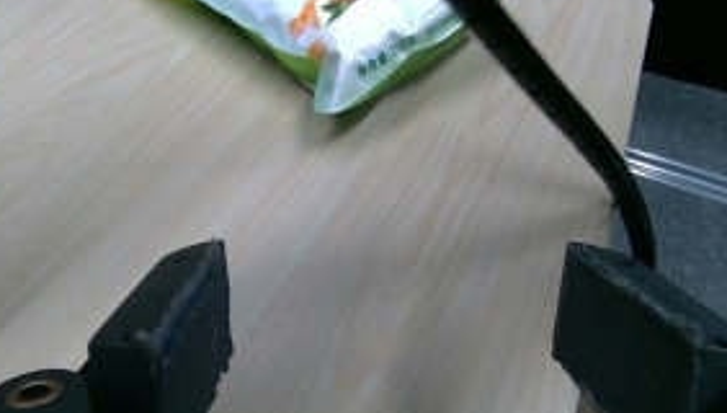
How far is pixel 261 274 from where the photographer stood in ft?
0.662

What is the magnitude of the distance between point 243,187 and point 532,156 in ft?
0.427

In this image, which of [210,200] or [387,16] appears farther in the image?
[387,16]

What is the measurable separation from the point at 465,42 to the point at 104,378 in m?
0.296

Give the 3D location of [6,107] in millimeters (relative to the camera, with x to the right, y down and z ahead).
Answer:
(-167, -46, 258)

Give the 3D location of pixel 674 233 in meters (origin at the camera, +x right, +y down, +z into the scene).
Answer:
(0.629, 0.056, 1.150)

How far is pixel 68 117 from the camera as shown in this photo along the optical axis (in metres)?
0.255

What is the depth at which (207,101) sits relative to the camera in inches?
10.65

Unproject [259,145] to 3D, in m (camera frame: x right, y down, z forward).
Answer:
(-0.047, -0.027, 0.250)

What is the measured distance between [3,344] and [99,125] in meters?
0.113

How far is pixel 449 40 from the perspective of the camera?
0.946 feet

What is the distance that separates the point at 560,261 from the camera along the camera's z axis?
21.6 centimetres

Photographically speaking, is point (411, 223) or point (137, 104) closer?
point (411, 223)

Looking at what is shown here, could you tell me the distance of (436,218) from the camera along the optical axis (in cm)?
22.8

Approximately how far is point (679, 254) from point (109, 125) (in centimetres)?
113.7

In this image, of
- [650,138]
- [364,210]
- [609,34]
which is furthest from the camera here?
[650,138]

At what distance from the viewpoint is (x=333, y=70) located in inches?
9.95

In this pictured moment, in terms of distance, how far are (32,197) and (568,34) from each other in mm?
297

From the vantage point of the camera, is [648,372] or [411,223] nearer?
[648,372]

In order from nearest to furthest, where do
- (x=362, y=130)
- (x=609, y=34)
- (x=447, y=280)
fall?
(x=447, y=280) < (x=362, y=130) < (x=609, y=34)

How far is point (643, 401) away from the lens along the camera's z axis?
78 mm

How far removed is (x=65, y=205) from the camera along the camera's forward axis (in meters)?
0.218
